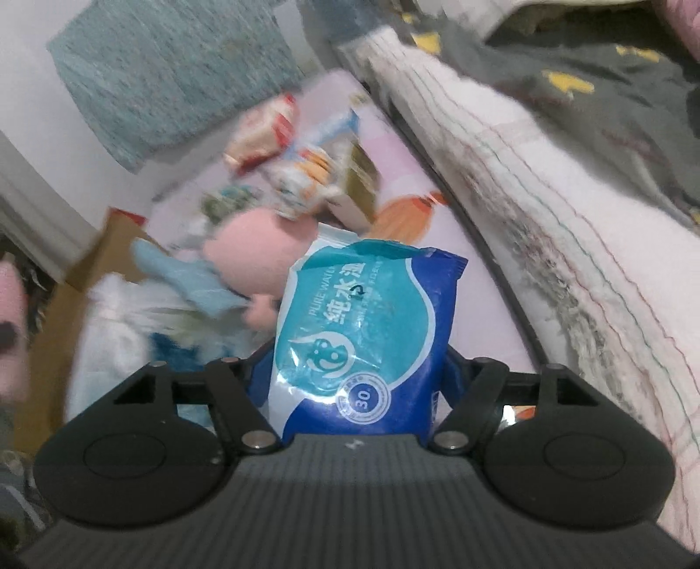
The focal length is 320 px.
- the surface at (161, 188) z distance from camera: 68.9in
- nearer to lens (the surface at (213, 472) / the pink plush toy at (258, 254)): The surface at (213, 472)
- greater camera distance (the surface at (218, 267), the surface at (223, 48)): The surface at (223, 48)
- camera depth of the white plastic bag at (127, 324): 8.7in
